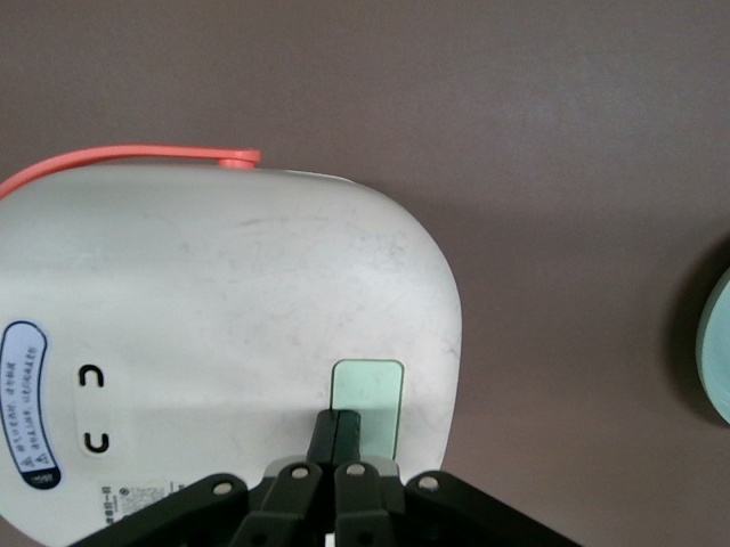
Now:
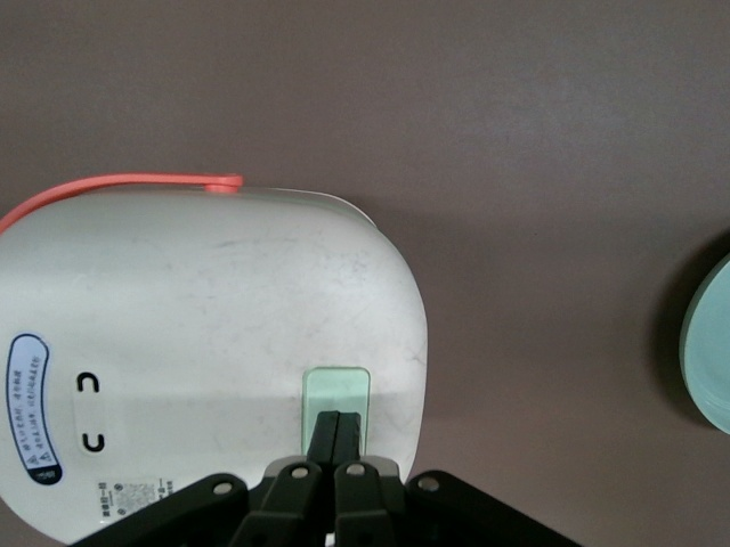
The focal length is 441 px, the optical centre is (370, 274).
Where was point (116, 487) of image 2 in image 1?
[122, 491]
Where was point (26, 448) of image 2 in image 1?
[20, 449]
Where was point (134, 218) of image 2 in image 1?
[144, 191]
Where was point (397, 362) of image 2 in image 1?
[434, 355]
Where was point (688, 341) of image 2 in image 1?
[703, 333]
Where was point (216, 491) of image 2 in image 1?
on the gripper
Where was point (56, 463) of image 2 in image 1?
[54, 465]
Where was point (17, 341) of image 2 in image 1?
[11, 329]
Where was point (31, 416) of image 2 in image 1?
[26, 413]
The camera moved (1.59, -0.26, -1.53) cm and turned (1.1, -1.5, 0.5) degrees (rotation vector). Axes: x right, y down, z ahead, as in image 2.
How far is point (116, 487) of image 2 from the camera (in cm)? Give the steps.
In image 1: (122, 491)
Lens distortion: small
Without the rotation = (122, 491) rotated by (-1.1, 1.5, -0.5) degrees = (137, 501)
Shift in x = 137 - 116 = 21 px
Pixels from centre = 137 - 370 = -233 px
Depth = (focal length * move right - pixels from centre * move ahead) / shift = (441 * 1.59 - (-233) * (-1.53)) / 21 = (701.19 - 356.49) / 21 = 344.7 / 21 = 16.4 cm
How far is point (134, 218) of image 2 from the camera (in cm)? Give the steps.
In image 1: (144, 191)
Lens distortion: small
Without the rotation = (144, 191) rotated by (-1.1, 1.5, -0.5) degrees = (158, 203)
Shift in x = 158 - 134 = 24 px
Pixels from centre = 158 - 370 = -212 px
Depth = (focal length * move right - pixels from centre * move ahead) / shift = (441 * 1.59 - (-212) * (-1.53)) / 24 = (701.19 - 324.36) / 24 = 376.83 / 24 = 15.7 cm
